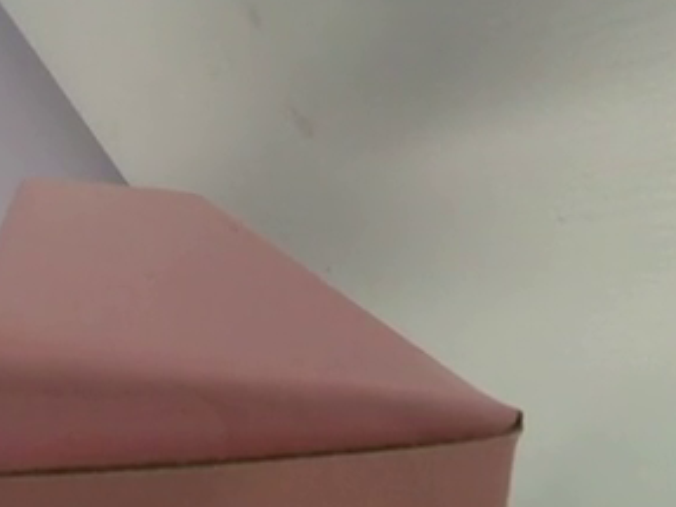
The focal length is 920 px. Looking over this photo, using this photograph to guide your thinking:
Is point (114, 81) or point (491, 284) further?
point (114, 81)

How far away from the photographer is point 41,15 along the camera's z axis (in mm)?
619

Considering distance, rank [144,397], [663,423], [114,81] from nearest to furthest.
1. [144,397]
2. [663,423]
3. [114,81]

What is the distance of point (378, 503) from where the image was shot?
0.06 meters

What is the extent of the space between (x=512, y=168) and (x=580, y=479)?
169 millimetres

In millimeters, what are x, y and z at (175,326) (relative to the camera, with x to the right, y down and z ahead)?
(-13, 6, 72)

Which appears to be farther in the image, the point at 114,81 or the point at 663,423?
the point at 114,81

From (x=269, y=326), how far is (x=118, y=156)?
0.64 metres

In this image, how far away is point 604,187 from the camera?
26.9 cm

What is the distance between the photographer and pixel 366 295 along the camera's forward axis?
0.47 metres

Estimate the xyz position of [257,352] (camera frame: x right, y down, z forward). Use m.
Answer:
(-0.006, 0.007, 0.067)

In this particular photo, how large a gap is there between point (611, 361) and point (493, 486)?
272 millimetres

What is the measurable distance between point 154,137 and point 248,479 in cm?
54.7

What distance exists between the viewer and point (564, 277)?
0.31 metres

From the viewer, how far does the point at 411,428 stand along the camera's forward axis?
64mm

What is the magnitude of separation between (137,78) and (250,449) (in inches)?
19.86

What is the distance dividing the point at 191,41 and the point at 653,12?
0.26 m

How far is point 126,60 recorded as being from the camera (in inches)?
21.10

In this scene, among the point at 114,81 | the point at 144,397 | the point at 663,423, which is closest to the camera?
the point at 144,397

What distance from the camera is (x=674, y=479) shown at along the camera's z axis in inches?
13.52

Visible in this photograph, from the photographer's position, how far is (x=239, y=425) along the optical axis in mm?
60

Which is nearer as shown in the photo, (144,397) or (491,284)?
(144,397)

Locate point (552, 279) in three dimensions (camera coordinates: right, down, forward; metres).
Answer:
(0.070, 0.009, 0.322)
